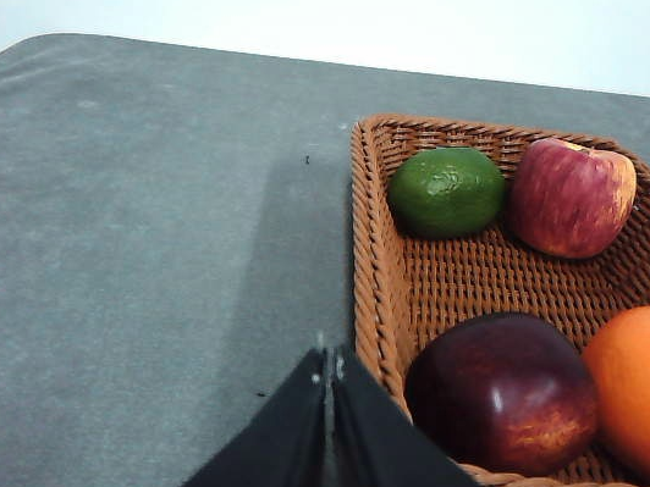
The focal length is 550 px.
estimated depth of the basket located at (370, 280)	0.24 meters
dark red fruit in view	yes
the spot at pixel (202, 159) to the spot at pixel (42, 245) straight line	0.15 meters
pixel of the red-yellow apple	(571, 197)
